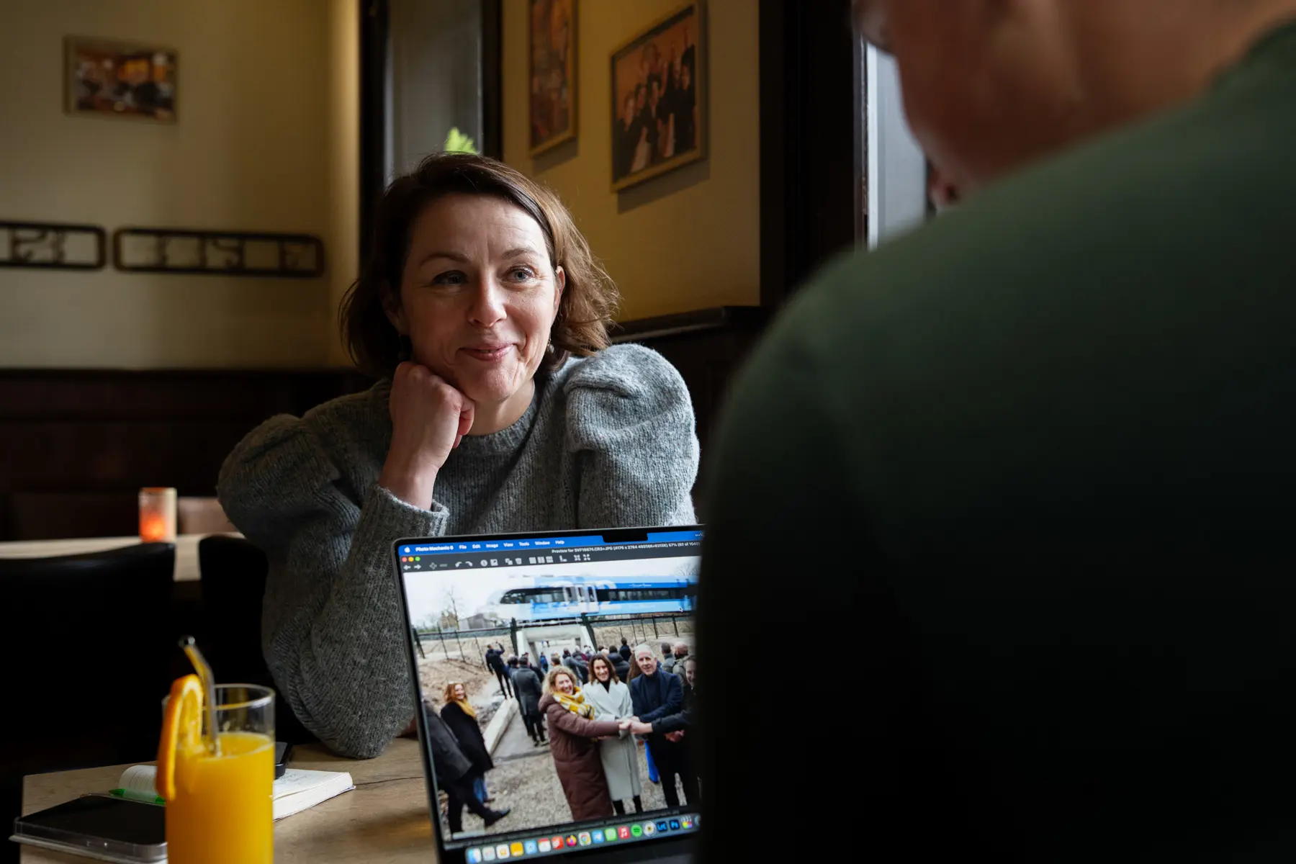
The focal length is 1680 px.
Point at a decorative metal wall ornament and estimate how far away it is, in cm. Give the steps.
Position in the image: (217, 251)
Endpoints: (113, 249), (323, 257)
Size in the image = √((323 - 113)² + (257 - 249)²) = 210 px
True size ≈ 58.7 cm
Depth = focal length · true size / size in the image = 1680 · 58.7 / 210 = 469.6 cm
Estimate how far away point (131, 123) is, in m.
4.58
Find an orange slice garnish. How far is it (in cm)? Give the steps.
Position in the image: (179, 729)
Endpoints: (162, 797), (192, 675)
Size in the image = √((192 - 162)² + (797 - 675)²) = 126 px
True size ≈ 8.4 cm
Depth = focal length · true size / size in the image = 1680 · 8.4 / 126 = 112.0 cm
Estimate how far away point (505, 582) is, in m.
1.19
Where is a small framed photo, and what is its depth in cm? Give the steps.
Position in the image: (121, 79)
Endpoints: (66, 69), (175, 90)
Size in the image = √((175 - 66)² + (90 - 69)²) = 111 px
True size ≈ 29.9 cm
Depth = focal length · true size / size in the image = 1680 · 29.9 / 111 = 452.5 cm
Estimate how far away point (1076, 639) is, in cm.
68.3
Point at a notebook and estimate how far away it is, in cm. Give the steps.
Position in the image: (284, 789)
Endpoints: (121, 784), (351, 789)
Size in the image = √((351 - 121)² + (789 - 784)²) = 230 px
True size ≈ 17.6 cm
Depth = focal length · true size / size in the image = 1680 · 17.6 / 230 = 128.6 cm
